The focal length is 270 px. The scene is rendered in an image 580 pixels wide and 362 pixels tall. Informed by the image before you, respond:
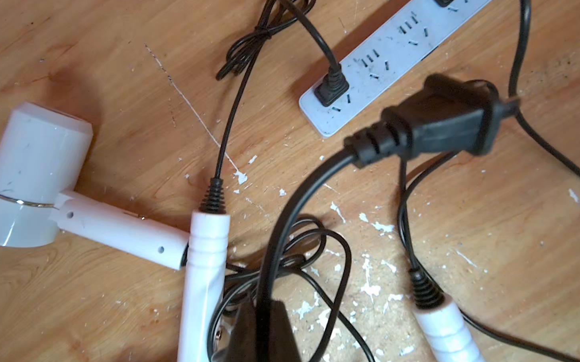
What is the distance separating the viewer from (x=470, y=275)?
0.864 ft

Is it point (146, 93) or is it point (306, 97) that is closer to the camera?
point (306, 97)

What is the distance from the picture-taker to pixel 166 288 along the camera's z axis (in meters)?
0.27

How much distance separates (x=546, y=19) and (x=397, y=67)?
5.86 inches

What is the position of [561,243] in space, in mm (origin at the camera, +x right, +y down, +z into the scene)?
(232, 49, 261)

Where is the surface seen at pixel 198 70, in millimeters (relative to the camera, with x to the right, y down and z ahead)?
(-96, -109, 267)

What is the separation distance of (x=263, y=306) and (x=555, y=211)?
0.960 ft

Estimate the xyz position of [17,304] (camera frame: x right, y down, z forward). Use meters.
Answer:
(-0.299, 0.127, 0.270)

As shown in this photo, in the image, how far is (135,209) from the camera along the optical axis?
0.27 m

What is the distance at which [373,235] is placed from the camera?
26.4 centimetres

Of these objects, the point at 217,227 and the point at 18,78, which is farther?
the point at 18,78

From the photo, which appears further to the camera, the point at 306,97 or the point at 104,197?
the point at 104,197

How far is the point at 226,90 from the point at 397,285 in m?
0.24

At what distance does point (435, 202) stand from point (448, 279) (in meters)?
0.07

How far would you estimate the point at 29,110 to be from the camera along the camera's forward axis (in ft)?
0.68

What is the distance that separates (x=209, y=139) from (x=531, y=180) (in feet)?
0.98

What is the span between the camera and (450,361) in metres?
0.24

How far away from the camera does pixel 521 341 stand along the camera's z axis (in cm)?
26.3

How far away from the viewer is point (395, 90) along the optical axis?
0.867 ft

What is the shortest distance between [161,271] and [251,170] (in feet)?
0.44

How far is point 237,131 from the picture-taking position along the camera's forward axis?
10.48 inches
